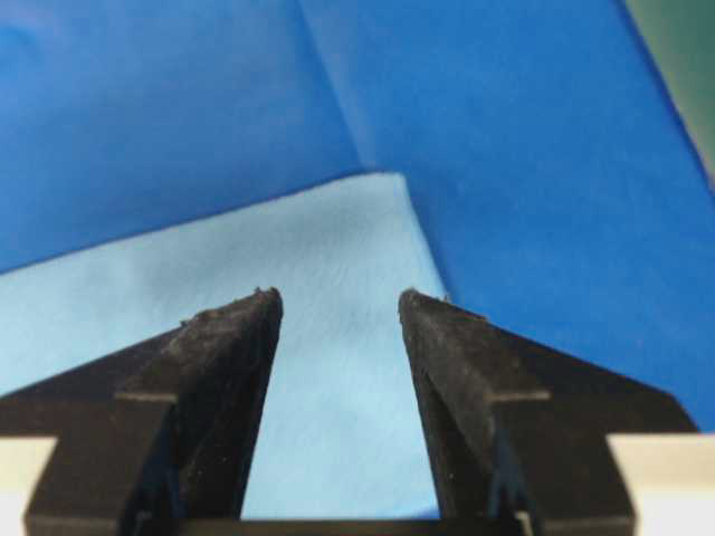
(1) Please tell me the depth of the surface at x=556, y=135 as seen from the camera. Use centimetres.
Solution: around 35.4 cm
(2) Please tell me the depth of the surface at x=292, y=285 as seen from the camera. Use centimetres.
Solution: around 31.6 cm
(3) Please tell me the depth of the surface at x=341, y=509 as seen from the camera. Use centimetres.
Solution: around 28.6 cm
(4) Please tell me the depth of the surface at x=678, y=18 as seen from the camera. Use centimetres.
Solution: around 38.6 cm
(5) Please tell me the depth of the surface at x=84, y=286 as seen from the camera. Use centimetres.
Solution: around 30.8 cm
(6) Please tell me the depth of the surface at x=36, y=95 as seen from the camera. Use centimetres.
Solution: around 34.1 cm
